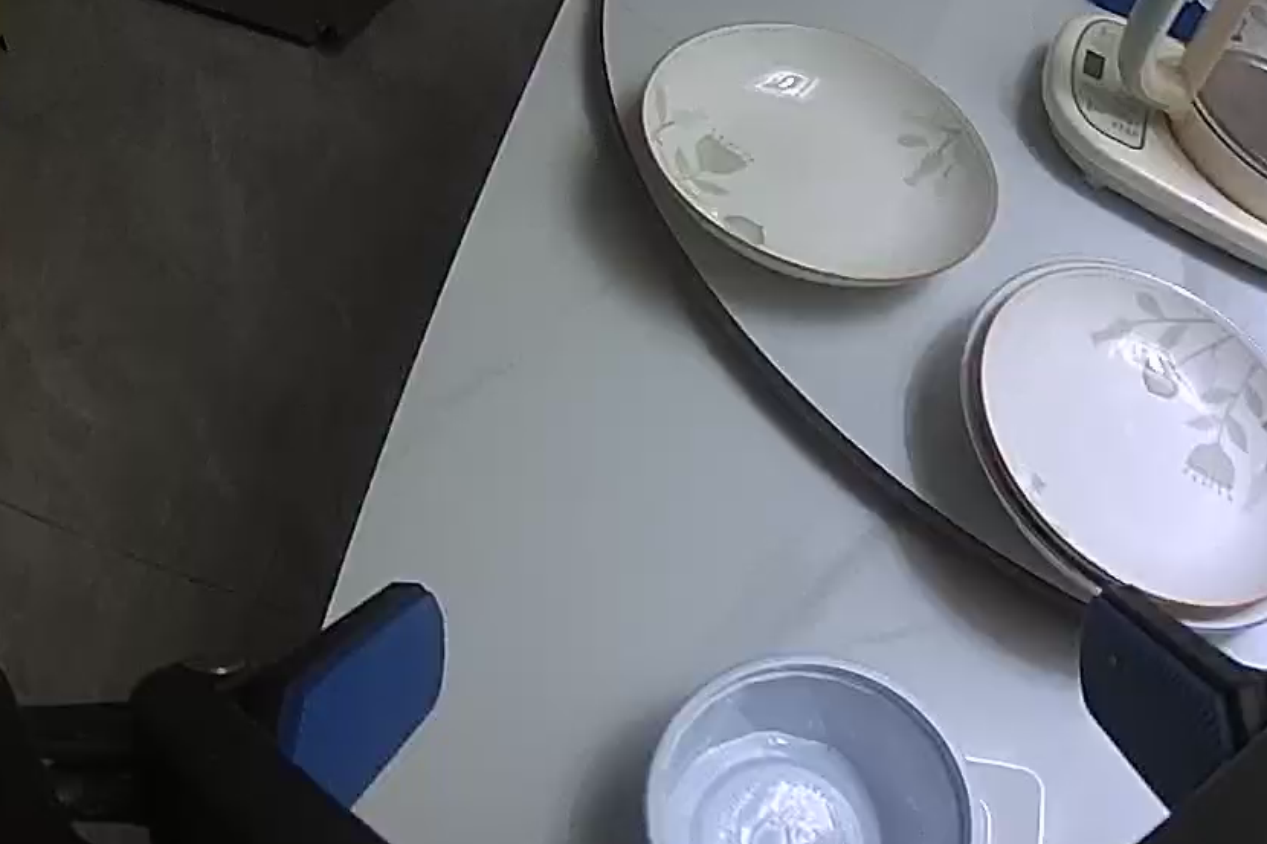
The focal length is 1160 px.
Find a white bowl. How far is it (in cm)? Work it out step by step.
Pixel: (805, 145)
Edges: (658, 65), (978, 243)
Apparent size = √((978 − 658)² + (243 − 65)²) = 366 px
Physical size ≈ 18.3 cm
Distance = focal length × physical size / apparent size = 1160 × 18.3 / 366 = 58.0 cm
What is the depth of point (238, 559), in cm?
115.2
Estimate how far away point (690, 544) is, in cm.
46.6
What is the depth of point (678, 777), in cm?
38.8
